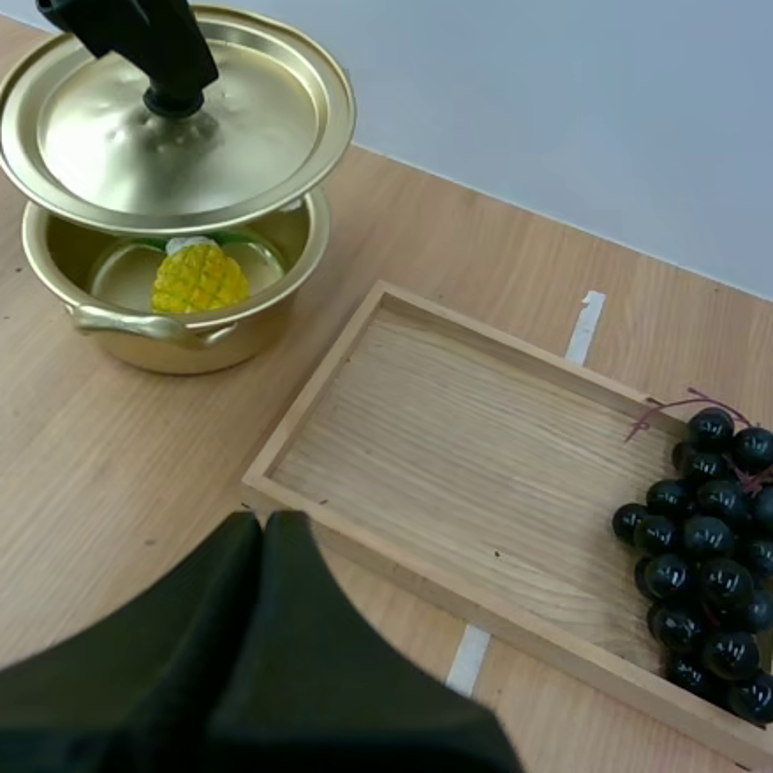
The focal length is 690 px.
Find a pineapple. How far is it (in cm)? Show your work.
Location: (194, 277)
Edges: (155, 275), (245, 275)
Size in pixels = 245 − 155 = 90 px
True size ≈ 4.9 cm
Depth = focal length × true size ÷ size in pixels = 690 × 4.9 ÷ 90 = 37.6 cm
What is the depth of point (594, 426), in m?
0.393
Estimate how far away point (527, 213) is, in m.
0.517
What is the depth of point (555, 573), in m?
0.338
